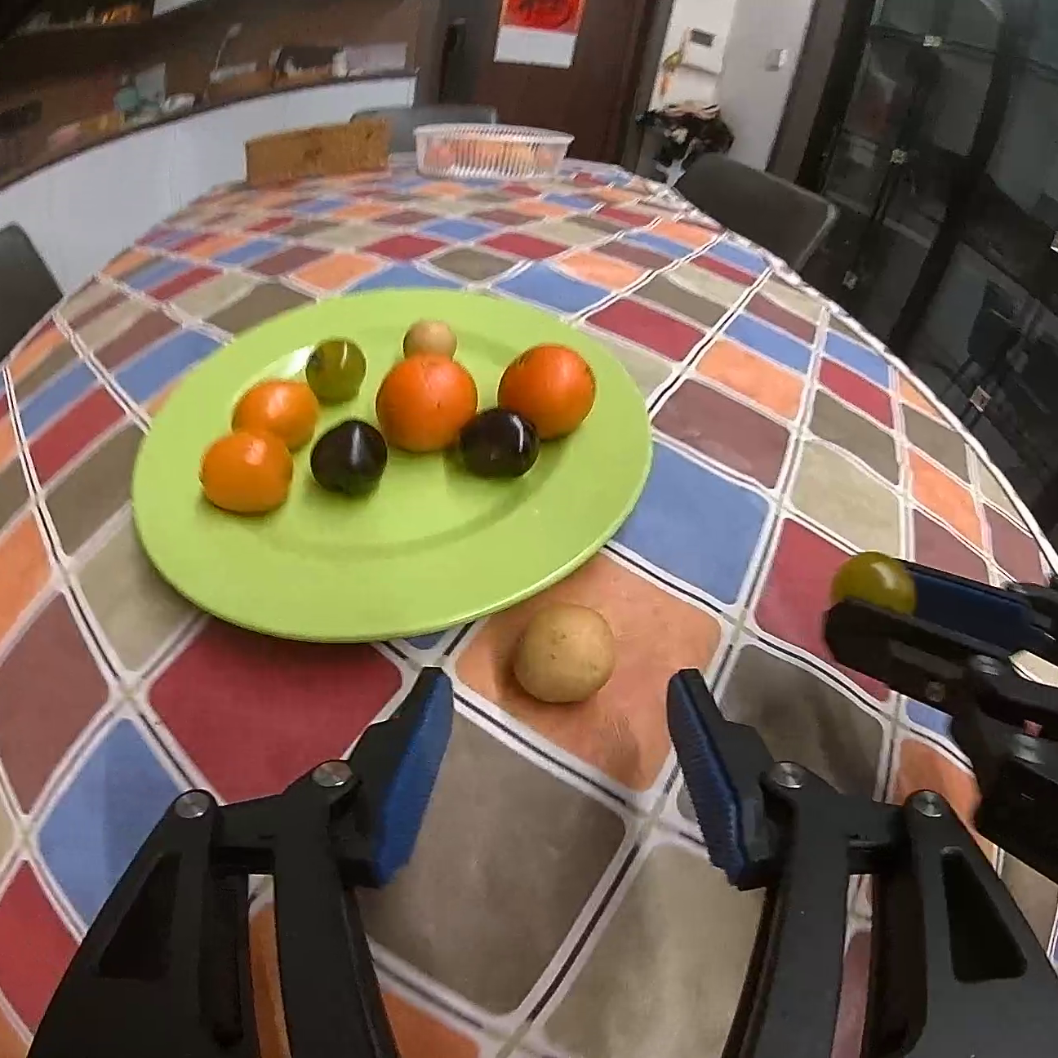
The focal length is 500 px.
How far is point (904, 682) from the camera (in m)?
0.091
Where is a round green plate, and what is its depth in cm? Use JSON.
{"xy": [402, 569], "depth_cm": 14.6}
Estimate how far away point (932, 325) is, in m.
0.981
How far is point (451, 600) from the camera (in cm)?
13.6
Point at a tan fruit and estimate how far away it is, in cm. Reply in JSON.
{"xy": [566, 652], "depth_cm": 12.9}
